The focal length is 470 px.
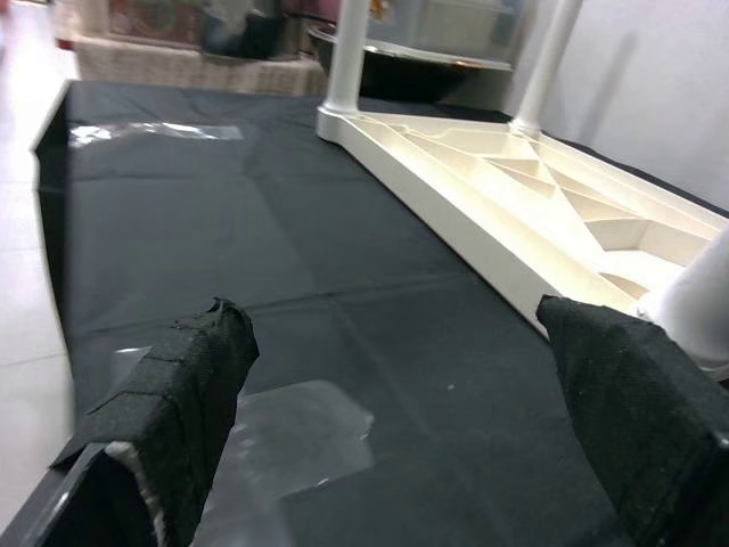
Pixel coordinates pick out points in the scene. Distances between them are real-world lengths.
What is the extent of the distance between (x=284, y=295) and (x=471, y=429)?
5.28 inches

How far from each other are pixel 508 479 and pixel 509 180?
0.34 metres

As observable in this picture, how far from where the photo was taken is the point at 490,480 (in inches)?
7.89

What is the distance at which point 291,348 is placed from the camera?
0.25 meters

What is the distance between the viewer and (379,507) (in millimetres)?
179

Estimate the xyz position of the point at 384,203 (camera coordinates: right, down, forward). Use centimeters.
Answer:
(1.4, -6.6, 44.6)

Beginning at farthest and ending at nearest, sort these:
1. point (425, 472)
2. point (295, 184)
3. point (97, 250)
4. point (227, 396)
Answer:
point (295, 184)
point (97, 250)
point (425, 472)
point (227, 396)

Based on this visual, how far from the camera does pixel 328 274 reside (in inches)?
12.50

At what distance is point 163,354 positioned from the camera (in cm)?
7.5

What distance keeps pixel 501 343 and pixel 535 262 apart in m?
0.09

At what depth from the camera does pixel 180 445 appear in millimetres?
69

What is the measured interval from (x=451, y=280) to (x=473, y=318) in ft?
0.14

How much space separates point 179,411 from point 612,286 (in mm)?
289

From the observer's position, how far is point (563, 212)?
42.3 centimetres

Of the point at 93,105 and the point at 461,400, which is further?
the point at 93,105

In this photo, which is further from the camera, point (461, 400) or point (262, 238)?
point (262, 238)

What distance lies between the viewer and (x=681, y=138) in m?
0.71

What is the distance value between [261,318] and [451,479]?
0.13 metres

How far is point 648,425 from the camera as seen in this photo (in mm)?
70

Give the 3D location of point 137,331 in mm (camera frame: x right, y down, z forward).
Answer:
(-118, 30, 235)

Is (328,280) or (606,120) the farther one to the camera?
(606,120)

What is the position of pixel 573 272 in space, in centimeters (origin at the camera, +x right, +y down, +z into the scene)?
(14.0, 0.0, 31.9)

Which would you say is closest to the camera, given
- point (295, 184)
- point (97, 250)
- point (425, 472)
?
point (425, 472)
